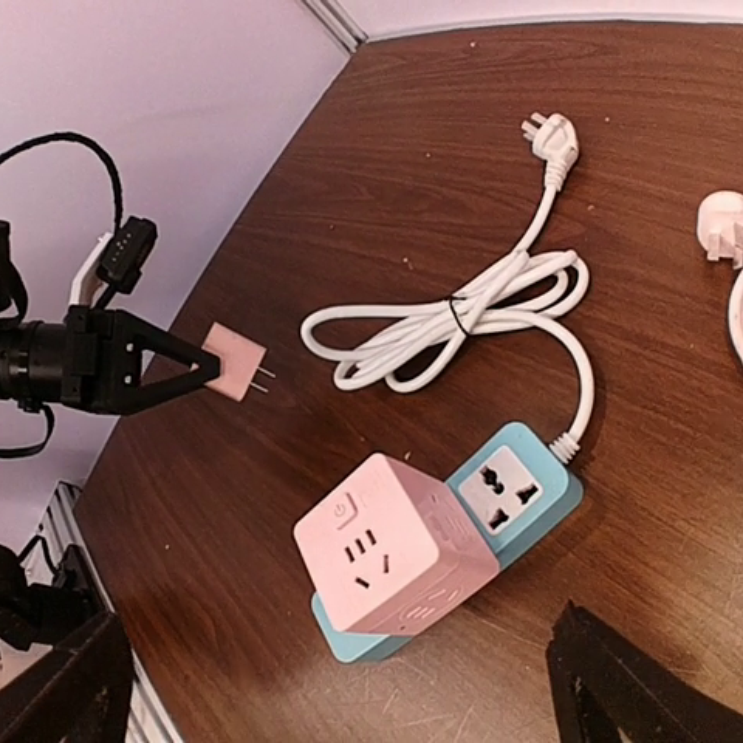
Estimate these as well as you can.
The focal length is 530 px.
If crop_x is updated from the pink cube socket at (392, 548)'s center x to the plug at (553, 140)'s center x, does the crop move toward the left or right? right
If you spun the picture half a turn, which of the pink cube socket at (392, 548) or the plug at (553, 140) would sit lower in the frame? the plug
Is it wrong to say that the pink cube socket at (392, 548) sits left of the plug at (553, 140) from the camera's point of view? no
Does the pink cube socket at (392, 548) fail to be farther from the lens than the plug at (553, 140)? yes
